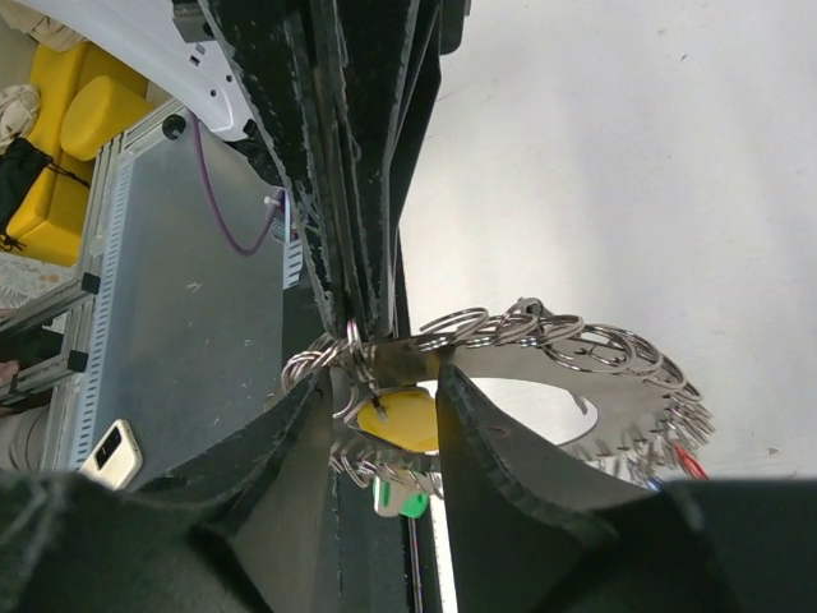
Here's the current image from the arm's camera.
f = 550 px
(1) How far to the side of the end effector does the pinched yellow key located at [409, 427] lie?
Solution: 7 millimetres to the right.
(2) What distance separates the pinched yellow key located at [409, 427] from the camera?
Solution: 162 millimetres.
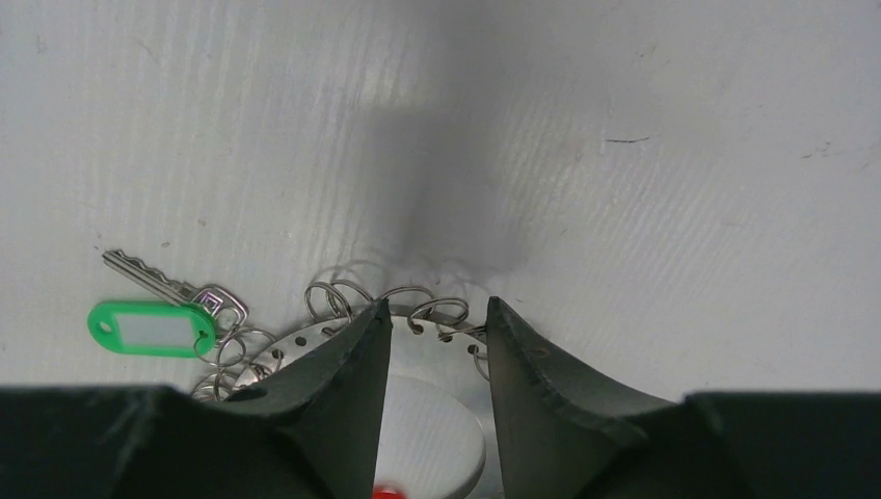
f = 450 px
(3) How far to the side of the end effector does the green-tagged key located at [138, 327] lie?
Solution: 114 millimetres to the left.
(4) What distance separates the green-tagged key located at [138, 327] from the camera?
Solution: 170 millimetres.
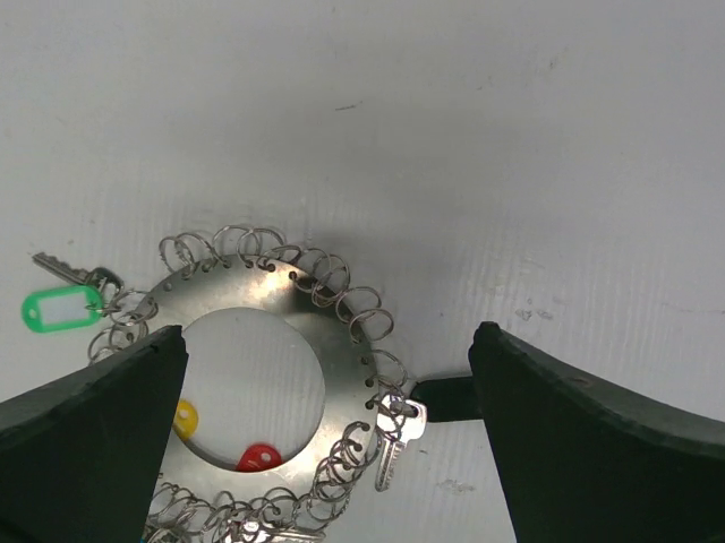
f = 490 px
(5) How far to the side of the end effector does the green-tagged key located at [59, 308] lie?
Solution: 144 millimetres to the left.
(6) What distance separates the red key located at [262, 457] from the camera?
Solution: 257 millimetres.
